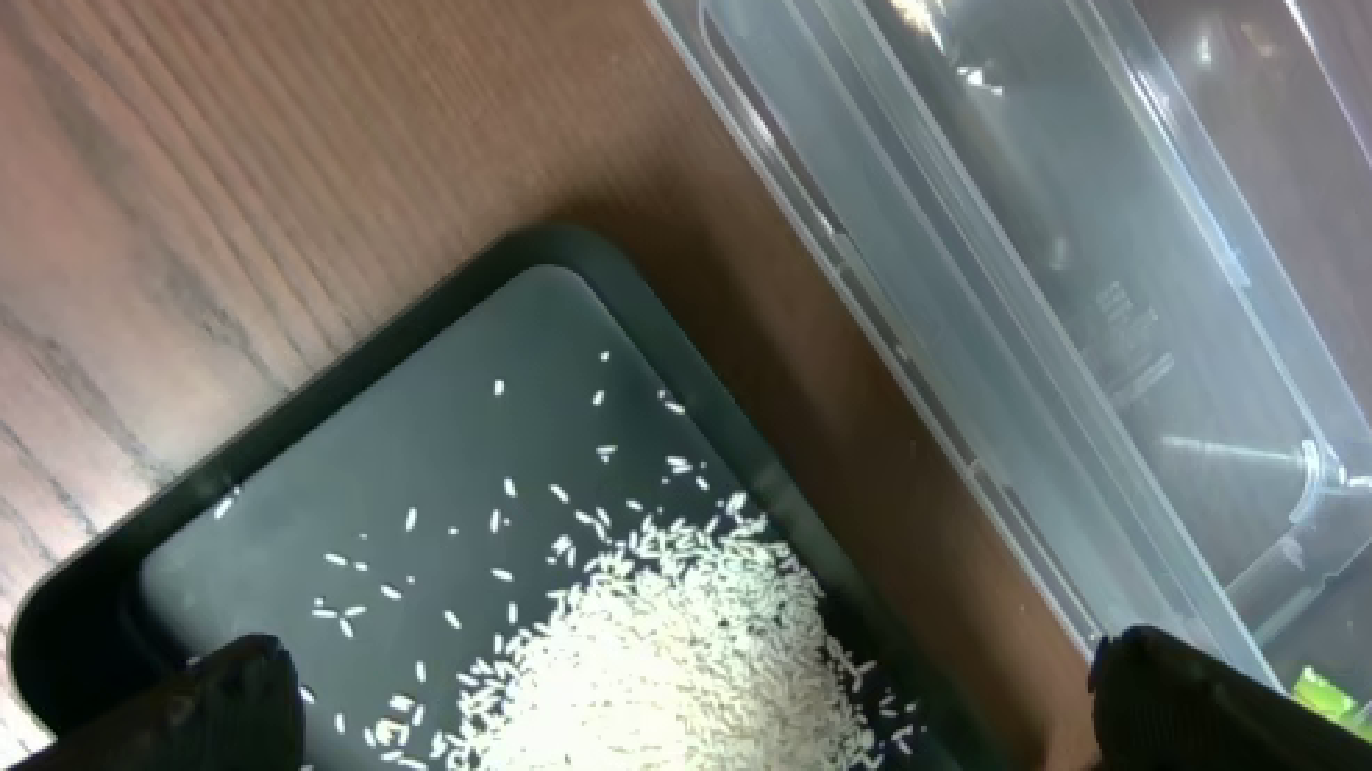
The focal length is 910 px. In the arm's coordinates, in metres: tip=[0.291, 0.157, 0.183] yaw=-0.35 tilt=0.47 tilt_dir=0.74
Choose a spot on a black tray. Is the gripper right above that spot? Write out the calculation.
Black tray: pixel (546, 318)
Spot straight below the gripper: (547, 446)
Error right in the picture: about 0.000 m
Error up in the picture: about 0.039 m
Picture right, in the arm's axes = (cos(yaw), sin(yaw)) = (cos(-0.35), sin(-0.35)) = (0.939, -0.343)
Picture up, in the arm's axes = (-sin(yaw), cos(yaw)) = (0.343, 0.939)
Move = error right * picture right + error up * picture up = 0.000 * (0.939, -0.343) + 0.039 * (0.343, 0.939) = (0.013, 0.037) m
Target = tip + move = (0.291, 0.157) + (0.013, 0.037) = (0.304, 0.194) m
Length of the move = sqrt(0.013^2 + 0.037^2) = 0.039 m
Lined up (within 0.02 m)? 0.039 >= 0.02, so no
